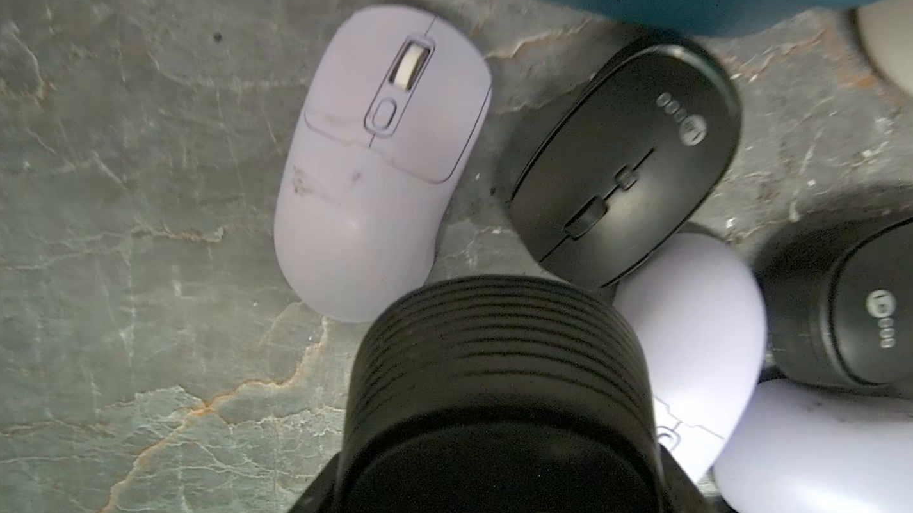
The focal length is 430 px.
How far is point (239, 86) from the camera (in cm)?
16.7
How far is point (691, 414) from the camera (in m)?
0.154
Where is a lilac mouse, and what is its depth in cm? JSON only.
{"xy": [377, 157], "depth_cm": 13.6}
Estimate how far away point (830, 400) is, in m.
0.170
